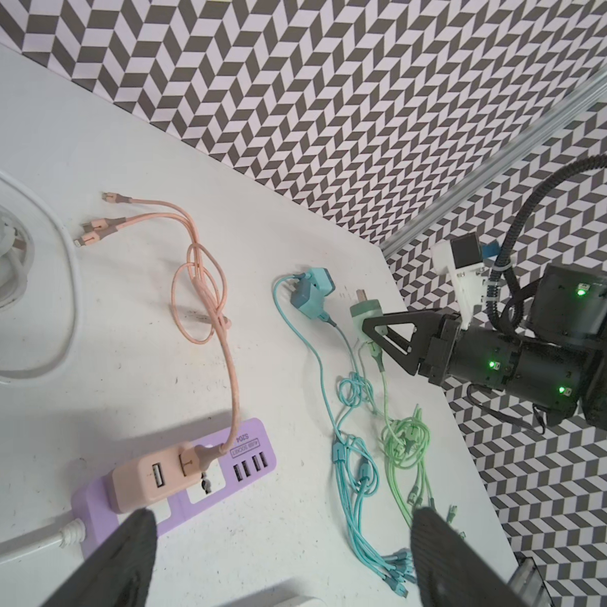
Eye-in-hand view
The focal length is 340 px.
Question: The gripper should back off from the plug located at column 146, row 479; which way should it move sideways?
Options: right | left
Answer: right

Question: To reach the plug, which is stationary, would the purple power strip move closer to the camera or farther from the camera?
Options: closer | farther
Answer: closer

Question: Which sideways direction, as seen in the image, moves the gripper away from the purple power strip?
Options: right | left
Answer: right

